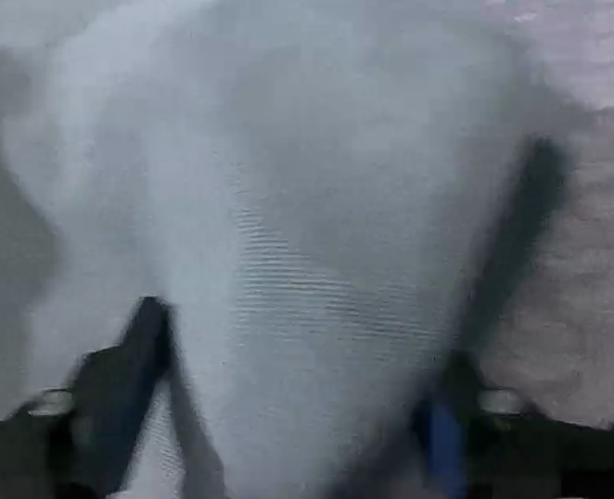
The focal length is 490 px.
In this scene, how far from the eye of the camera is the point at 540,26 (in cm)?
23.9

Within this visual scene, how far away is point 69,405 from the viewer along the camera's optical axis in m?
0.075

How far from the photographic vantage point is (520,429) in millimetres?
73

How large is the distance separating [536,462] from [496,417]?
13mm

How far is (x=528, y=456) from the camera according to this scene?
0.066 meters

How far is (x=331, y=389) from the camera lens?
0.340 feet

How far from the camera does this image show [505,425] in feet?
0.244

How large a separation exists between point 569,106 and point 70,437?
23.4 cm

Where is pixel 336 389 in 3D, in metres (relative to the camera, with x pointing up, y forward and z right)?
(-0.031, 0.103, 0.007)

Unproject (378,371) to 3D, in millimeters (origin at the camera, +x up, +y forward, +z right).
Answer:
(-27, 104, 16)

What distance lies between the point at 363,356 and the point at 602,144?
0.529 ft

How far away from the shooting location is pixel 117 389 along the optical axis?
8.4cm

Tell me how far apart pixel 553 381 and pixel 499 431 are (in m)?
0.095

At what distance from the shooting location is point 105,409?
0.076 m

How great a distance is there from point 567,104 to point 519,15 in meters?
0.082

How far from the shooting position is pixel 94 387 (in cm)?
8.1

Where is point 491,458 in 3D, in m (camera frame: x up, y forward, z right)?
(-0.034, 0.068, 0.029)

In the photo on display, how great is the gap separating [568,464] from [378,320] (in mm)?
53
